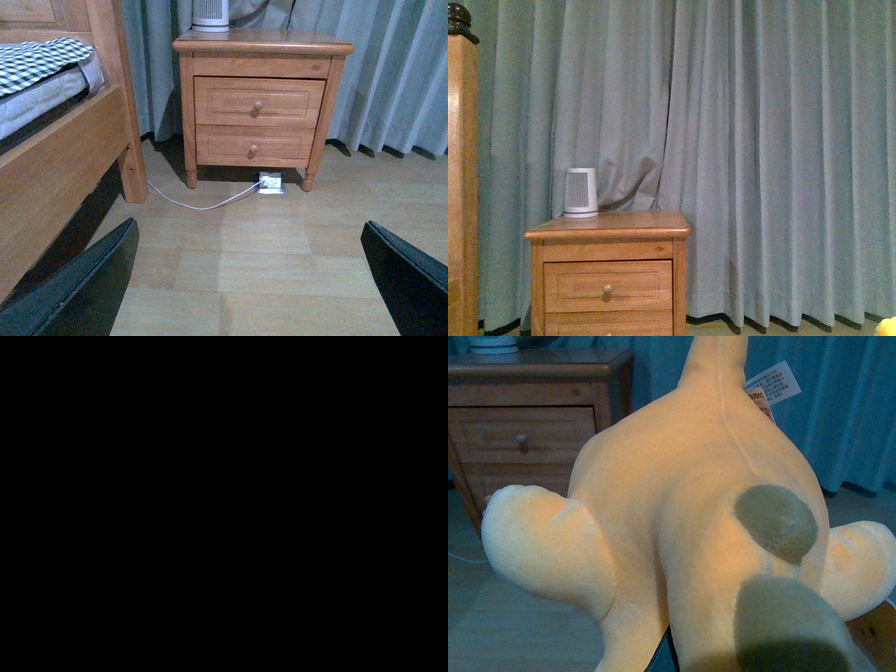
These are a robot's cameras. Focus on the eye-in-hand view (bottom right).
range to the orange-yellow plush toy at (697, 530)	0.071 m
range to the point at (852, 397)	1.064 m
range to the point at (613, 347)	1.056 m
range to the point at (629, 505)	0.110 m
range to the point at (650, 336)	1.029 m
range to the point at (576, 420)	0.818 m
